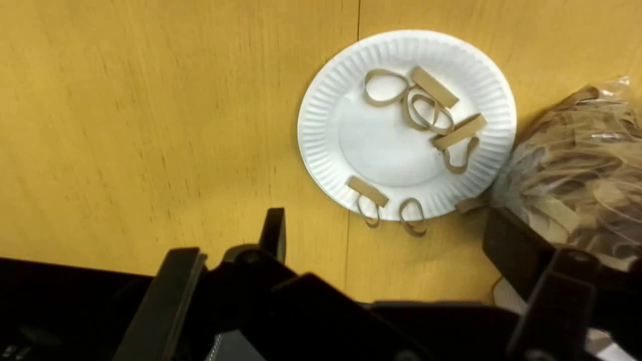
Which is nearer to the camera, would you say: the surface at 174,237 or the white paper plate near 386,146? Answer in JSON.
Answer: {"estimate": "white paper plate near 386,146"}
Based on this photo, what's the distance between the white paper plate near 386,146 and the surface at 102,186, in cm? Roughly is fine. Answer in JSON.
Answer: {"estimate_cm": 41}
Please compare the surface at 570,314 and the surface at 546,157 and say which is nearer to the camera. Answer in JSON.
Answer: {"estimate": "surface at 570,314"}
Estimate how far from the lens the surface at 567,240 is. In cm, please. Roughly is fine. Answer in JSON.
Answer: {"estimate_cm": 25}
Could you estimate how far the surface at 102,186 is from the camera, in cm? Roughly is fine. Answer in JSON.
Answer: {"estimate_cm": 54}
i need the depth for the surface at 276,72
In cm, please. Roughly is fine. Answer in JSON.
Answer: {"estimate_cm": 40}
